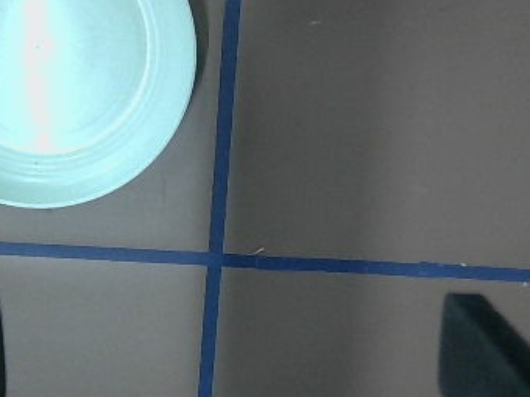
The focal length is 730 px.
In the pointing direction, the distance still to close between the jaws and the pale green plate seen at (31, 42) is 30.2 centimetres.
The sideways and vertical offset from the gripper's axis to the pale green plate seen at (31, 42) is 10.3 centimetres to the left and 3.3 centimetres up.
